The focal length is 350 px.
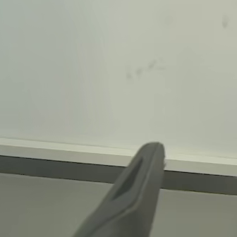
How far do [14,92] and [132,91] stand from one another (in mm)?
165

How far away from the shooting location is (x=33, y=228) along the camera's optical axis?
0.532 m

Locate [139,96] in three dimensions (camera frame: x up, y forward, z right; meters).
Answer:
(0.029, 0.474, 0.027)

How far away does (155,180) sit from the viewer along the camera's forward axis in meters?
0.099

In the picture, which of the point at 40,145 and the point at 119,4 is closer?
the point at 119,4

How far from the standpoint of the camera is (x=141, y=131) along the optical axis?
1.650ft

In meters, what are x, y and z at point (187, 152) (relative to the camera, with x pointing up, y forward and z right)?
(-0.048, 0.496, 0.095)

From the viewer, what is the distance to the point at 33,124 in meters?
0.561

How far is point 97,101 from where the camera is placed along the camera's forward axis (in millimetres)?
500

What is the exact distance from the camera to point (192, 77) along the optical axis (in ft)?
1.414

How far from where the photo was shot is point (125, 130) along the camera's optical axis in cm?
51.1

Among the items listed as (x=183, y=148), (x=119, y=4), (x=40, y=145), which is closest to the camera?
(x=119, y=4)

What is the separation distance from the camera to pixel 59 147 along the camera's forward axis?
1.832ft

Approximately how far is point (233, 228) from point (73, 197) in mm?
248

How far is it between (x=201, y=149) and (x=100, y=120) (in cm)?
14.6

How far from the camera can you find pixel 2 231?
535mm

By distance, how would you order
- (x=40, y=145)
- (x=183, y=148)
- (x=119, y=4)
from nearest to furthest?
(x=119, y=4)
(x=183, y=148)
(x=40, y=145)

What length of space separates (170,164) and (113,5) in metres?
0.221

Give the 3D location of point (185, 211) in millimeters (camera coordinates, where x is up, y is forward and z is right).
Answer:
(-137, 504, 93)

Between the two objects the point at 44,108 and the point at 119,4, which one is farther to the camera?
the point at 44,108

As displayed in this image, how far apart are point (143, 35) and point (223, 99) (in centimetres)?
12.4

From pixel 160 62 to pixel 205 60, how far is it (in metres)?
0.056
